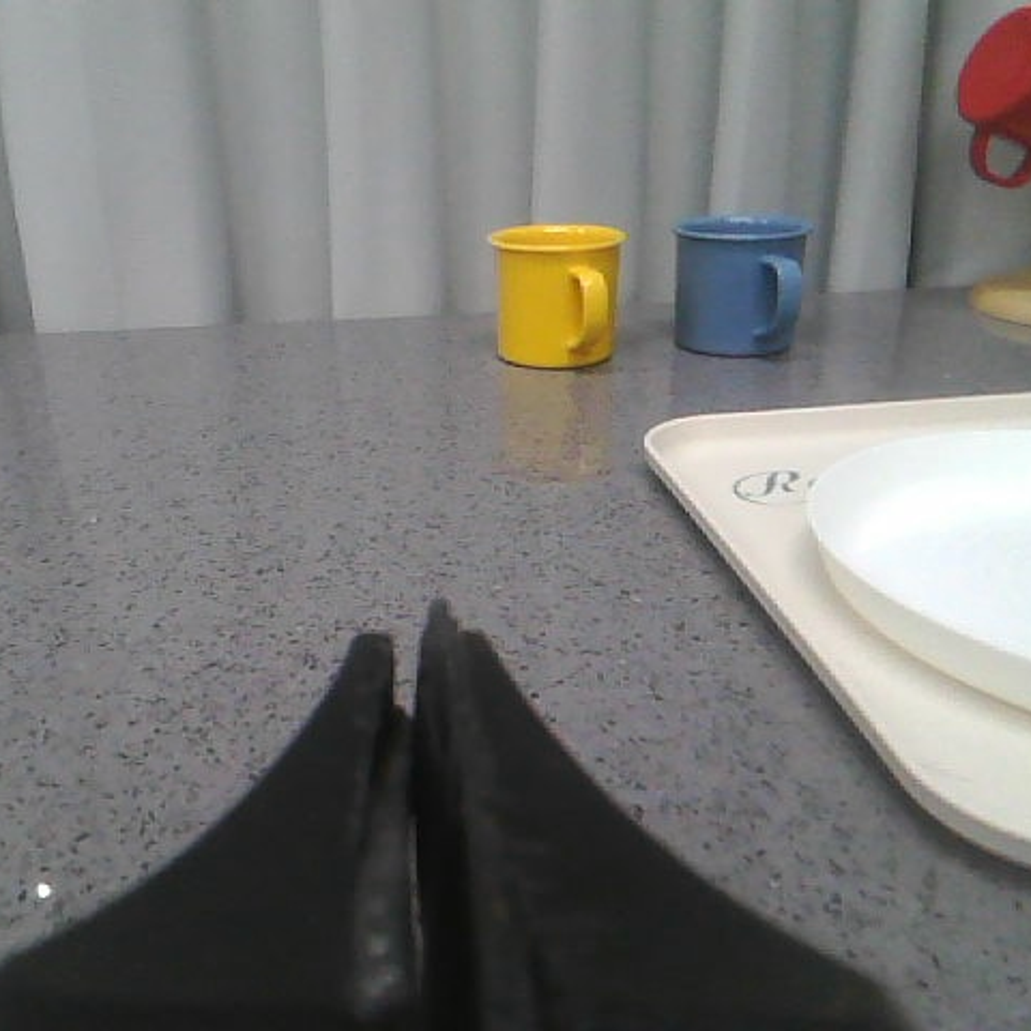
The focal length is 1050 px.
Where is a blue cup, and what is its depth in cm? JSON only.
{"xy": [739, 286], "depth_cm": 58.5}
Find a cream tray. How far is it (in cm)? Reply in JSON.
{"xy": [714, 460], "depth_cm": 44.2}
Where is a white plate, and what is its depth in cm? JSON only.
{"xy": [993, 548], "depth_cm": 35.6}
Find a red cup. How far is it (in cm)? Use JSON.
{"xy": [1029, 89], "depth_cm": 58.4}
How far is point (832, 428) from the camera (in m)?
0.462
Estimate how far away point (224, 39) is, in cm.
66.2
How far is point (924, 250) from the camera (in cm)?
75.2
